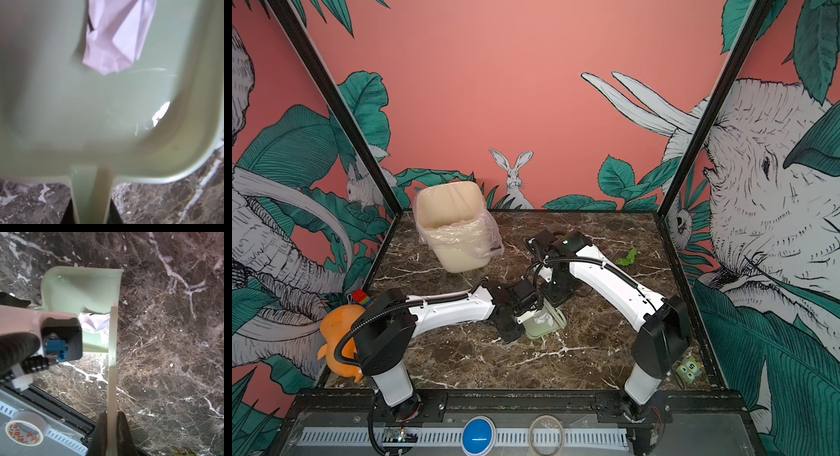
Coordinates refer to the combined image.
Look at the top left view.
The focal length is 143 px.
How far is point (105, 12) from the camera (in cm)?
7.0
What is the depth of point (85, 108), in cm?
8.9
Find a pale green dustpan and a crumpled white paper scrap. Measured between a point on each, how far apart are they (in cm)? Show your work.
Pale green dustpan: pixel (46, 99), depth ~ 8.7 cm
Crumpled white paper scrap: pixel (118, 35), depth ~ 7.0 cm
Offset in the image plane ~ 4.9 cm
Depth offset = 8.7 - 7.0 = 1.7 cm
Straight-line distance = sqrt(offset in the image plane**2 + depth offset**2) = sqrt(4.9**2 + 1.7**2) = 5.2 cm
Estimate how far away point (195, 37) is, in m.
0.079
